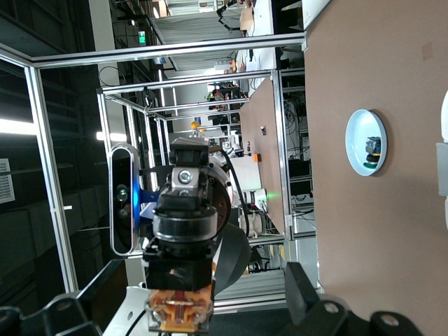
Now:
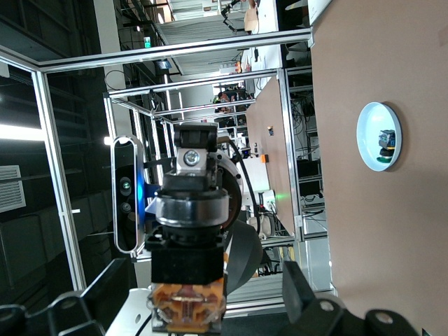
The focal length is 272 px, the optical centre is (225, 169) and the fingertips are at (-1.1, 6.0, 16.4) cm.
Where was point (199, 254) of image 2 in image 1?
[190, 264]
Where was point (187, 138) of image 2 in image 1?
[182, 157]
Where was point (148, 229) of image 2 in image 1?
[143, 233]
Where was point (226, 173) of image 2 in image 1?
[217, 183]
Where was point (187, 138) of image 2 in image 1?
[181, 157]
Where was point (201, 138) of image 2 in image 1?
[194, 158]
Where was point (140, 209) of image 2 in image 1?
[135, 215]
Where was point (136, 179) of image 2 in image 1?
[132, 187]
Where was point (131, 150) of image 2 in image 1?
[128, 159]
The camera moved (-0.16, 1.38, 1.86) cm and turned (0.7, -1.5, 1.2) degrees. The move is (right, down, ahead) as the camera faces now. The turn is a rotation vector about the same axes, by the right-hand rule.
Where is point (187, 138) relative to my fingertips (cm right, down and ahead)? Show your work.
In image 1: (182, 157)
Lens distortion: small
Without the rotation = (182, 157) rotated by (-0.7, 1.5, -1.2) degrees = (189, 161)
Disparity in y = 161 − 138 = 23 px
Pixels from centre = 161 − 169 = -8 px
Depth = (focal length × move down − pixels from centre × move ahead) / disparity = (272 × 1.38 − (-8) × 1.86) / 23 = (375.36 − (-14.88)) / 23 = 390.24 / 23 = 17.0 cm
Right of the camera = (x − centre x) × depth / focal length = (187 − 225) × 17.0 / 272 = -2.4 cm
Down from the camera = (y − centre y) × depth / focal length = (138 − 169) × 17.0 / 272 = -1.9 cm
Offset = (right, down, depth) − fingertips = (-2.4, -1.9, 17.0) − (-1.1, 6.0, 16.4) = (-1.3, -7.9, 0.6) cm
If I closed now, would that point be between the fingertips? no
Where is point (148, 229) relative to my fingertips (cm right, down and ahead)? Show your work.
In image 1: (143, 233)
Lens distortion: small, but the point shifts too little to triangulate reliably
Depth ≈ 28.2 cm
Right of the camera = (x − centre x) × depth / focal length = (148 − 225) × 28.2 / 272 = -8.0 cm
Down from the camera = (y − centre y) × depth / focal length = (229 − 169) × 28.2 / 272 = 6.2 cm
Offset = (right, down, depth) − fingertips = (-8.0, 6.2, 28.2) − (-1.1, 6.0, 16.4) = (-6.9, 0.2, 11.8) cm
If I closed now, would that point be between the fingertips? no
